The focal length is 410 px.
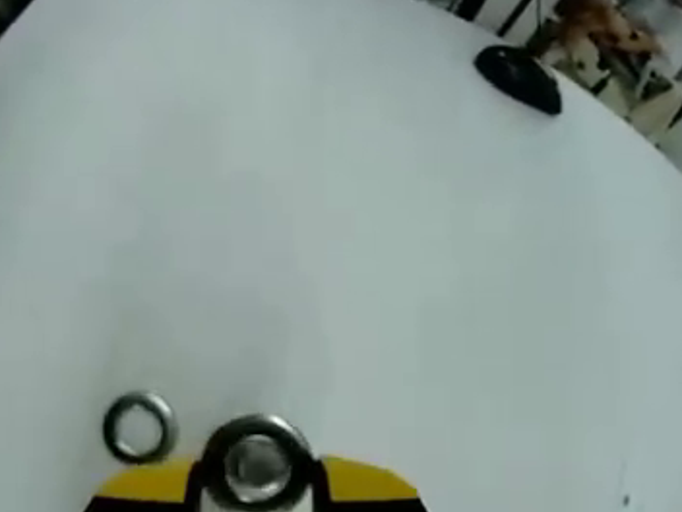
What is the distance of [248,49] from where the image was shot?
0.269 meters

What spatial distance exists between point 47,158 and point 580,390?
38.6 cm

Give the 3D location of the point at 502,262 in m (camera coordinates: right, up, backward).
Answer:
(0.112, -0.003, -0.267)

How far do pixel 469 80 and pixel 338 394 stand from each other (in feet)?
0.974

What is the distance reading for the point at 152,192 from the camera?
7.99 inches

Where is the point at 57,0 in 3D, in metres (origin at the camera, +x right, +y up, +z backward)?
(-0.224, 0.229, -0.240)

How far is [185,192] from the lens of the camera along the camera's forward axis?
20.9cm

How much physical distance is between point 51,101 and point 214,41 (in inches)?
4.89

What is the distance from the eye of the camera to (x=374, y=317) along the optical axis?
0.717ft

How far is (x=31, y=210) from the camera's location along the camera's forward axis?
0.175m

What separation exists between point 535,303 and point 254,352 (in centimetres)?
19.5

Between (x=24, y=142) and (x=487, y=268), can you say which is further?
(x=487, y=268)

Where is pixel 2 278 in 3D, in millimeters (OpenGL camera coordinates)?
(-169, -9, -157)

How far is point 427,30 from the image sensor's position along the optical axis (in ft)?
1.171

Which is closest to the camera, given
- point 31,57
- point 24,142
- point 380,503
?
point 380,503

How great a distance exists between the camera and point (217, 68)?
252 millimetres

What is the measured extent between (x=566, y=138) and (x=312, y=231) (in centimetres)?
31.1

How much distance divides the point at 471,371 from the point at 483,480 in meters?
0.065

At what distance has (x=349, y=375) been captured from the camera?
20.2cm

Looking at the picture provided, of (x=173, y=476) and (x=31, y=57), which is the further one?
(x=31, y=57)

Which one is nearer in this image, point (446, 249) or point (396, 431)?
point (396, 431)

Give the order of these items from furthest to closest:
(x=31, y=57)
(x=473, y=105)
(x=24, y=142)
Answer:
(x=473, y=105) > (x=31, y=57) > (x=24, y=142)

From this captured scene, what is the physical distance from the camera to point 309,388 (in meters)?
0.192
